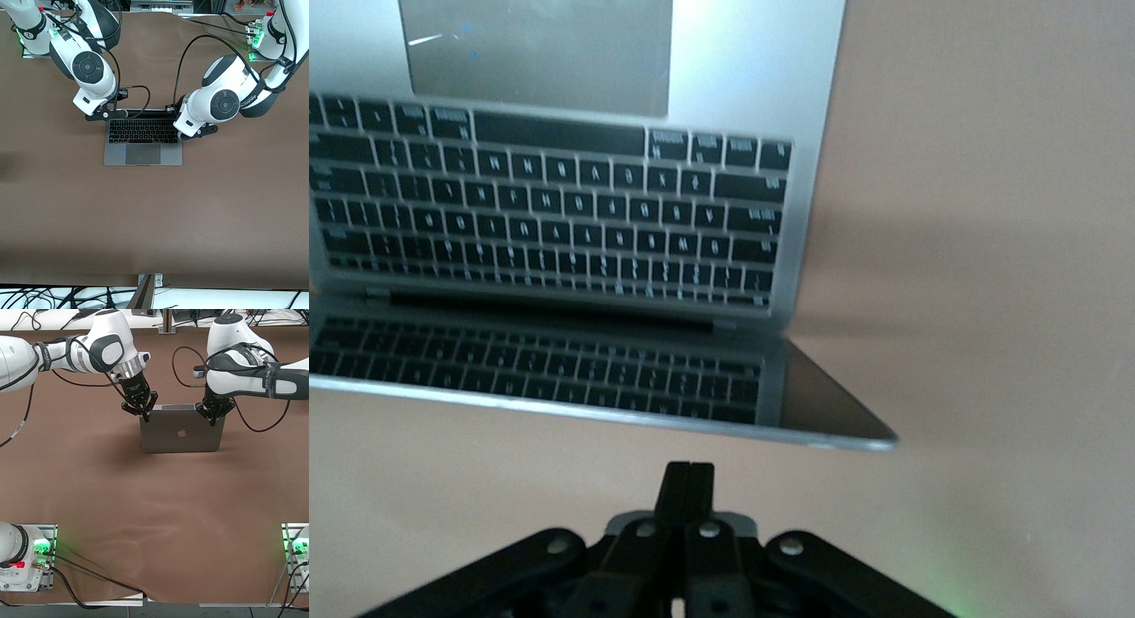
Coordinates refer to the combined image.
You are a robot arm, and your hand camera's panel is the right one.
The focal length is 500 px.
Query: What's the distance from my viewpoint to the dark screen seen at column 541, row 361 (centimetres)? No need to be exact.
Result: It's roughly 26 centimetres from the lens.
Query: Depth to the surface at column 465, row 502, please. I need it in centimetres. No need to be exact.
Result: The camera is 40 centimetres from the surface at column 465, row 502.
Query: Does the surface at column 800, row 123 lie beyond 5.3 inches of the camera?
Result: Yep
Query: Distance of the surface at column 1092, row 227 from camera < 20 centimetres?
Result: Nope
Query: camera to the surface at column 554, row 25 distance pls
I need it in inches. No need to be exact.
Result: Looks like 10 inches.
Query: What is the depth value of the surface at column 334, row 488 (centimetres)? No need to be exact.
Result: 39 centimetres, roughly.
